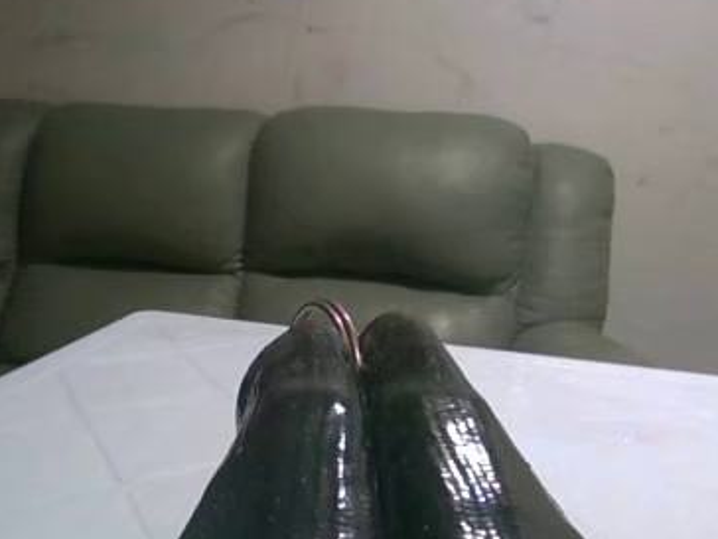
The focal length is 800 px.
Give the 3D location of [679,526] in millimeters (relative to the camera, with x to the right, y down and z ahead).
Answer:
(171, 138, 443)

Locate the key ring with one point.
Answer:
[330, 314]

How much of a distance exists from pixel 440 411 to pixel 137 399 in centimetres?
52.7

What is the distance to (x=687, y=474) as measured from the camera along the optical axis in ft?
1.686

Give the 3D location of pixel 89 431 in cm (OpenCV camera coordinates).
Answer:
(-17.6, 10.4, 49.9)

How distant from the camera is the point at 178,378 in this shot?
2.042ft

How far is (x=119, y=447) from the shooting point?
47.8 centimetres

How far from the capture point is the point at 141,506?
40.6 centimetres

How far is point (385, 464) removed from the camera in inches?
2.78

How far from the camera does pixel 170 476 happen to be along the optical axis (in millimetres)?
444

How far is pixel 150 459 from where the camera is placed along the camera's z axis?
46.2 cm

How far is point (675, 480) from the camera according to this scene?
0.502 meters

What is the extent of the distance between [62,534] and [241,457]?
1.137 feet
